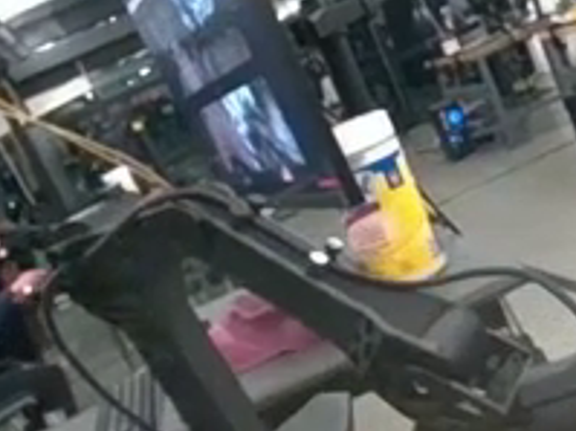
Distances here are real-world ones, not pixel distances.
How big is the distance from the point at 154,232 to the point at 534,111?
5878 mm

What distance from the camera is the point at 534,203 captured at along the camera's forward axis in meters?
5.097

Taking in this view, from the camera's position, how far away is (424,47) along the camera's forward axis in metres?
6.025

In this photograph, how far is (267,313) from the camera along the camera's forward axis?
45.32 inches

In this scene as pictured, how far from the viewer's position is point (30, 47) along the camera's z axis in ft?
18.831

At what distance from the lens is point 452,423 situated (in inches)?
22.43

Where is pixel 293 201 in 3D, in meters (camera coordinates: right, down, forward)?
(0.011, -0.017, 1.180)

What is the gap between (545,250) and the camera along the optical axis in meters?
4.300

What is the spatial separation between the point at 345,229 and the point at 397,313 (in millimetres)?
626

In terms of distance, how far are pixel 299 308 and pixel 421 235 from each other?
0.584 metres

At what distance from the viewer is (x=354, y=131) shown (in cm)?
114.3

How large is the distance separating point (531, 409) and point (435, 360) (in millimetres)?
66

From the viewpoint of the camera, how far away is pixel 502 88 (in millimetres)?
6171

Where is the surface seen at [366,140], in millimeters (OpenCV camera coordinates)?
(99, -91, 1147)

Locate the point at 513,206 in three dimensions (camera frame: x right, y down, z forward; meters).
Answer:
(1.284, -0.047, 5.191)

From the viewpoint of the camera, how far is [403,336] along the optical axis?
575 millimetres
